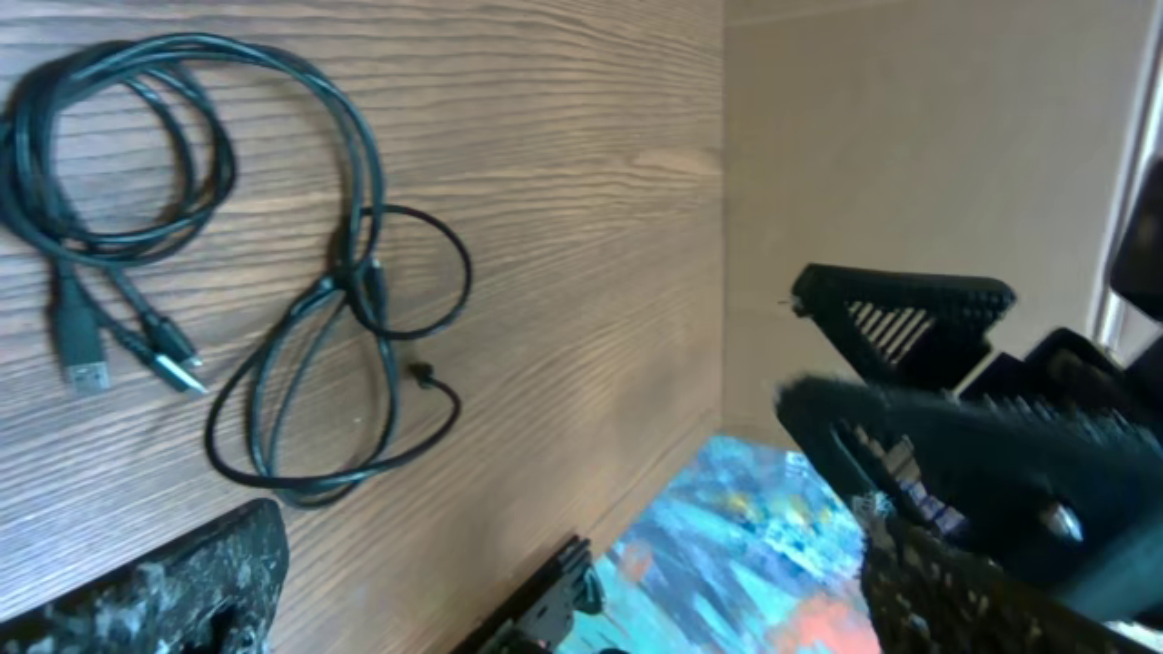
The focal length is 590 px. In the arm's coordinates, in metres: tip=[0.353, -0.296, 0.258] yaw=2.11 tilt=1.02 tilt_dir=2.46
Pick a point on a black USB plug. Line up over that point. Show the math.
Black USB plug: at (75, 320)
Where the gripper would land: (38, 348)
Error right in the picture ≈ 0.010 m
Error up in the picture ≈ 0.011 m
Picture right, in the arm's axes = (cos(yaw), sin(yaw)) = (cos(2.11), sin(2.11)) = (-0.513, 0.858)
Picture up, in the arm's axes = (-sin(yaw), cos(yaw)) = (-0.858, -0.513)
Move = error right · picture right + error up · picture up = 0.010 · (-0.513, 0.858) + 0.011 · (-0.858, -0.513) = (-0.015, 0.003) m
Target = tip + move = (0.353, -0.296) + (-0.015, 0.003) = (0.338, -0.293) m
Length of the move = √((-0.015)² + 0.003²) = 0.015 m
Lined up to begin with (within 0.02 m)? 0.015 < 0.02, so yes
